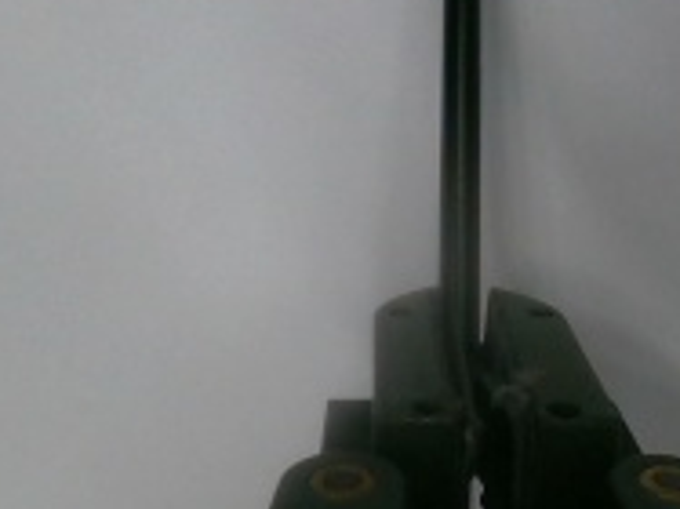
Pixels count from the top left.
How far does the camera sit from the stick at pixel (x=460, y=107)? 5.0 in
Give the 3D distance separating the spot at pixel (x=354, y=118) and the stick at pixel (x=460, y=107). 0.7 in
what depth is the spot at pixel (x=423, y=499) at 3.0 in
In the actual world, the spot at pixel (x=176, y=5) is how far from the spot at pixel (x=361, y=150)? 1.6 in
